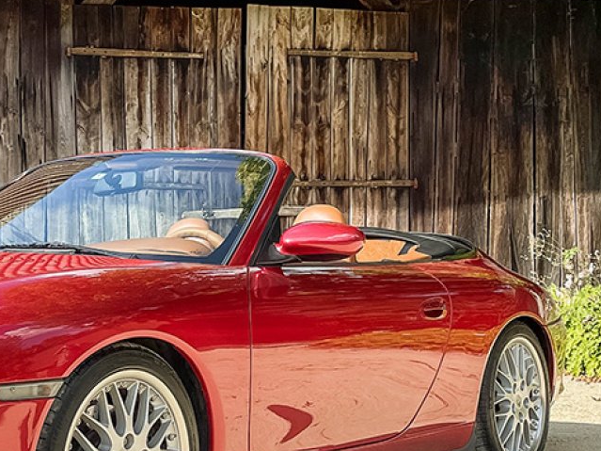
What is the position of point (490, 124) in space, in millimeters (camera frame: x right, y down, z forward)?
(1404, -745, 12358)

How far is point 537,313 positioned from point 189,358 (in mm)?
2288

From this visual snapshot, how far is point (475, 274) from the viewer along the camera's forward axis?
19.8 ft

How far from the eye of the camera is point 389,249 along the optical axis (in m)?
5.96

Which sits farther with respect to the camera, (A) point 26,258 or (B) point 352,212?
(B) point 352,212

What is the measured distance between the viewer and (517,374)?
6.29m

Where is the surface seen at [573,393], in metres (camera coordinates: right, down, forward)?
(1.52, 0.94, 9.33)

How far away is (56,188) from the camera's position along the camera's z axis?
5.36 meters

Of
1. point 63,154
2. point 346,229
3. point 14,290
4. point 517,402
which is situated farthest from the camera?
point 63,154

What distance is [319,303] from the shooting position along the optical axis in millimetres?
5025

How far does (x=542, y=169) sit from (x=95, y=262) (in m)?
8.27

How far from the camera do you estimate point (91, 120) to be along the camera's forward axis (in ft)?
37.4

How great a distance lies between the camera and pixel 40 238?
16.6 feet

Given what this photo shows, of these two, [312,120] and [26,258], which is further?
[312,120]

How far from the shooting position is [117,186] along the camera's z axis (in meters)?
5.36

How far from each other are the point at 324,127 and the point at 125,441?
7.79 m

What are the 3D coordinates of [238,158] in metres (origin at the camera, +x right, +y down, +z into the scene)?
(-0.20, -0.22, 5.37)

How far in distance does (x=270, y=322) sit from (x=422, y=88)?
7.55 metres

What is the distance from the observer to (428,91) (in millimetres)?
12175

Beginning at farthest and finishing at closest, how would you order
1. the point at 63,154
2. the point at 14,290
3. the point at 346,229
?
the point at 63,154 → the point at 346,229 → the point at 14,290

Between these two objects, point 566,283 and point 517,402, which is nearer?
point 517,402

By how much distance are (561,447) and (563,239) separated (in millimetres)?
5545

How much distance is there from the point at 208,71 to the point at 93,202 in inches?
254
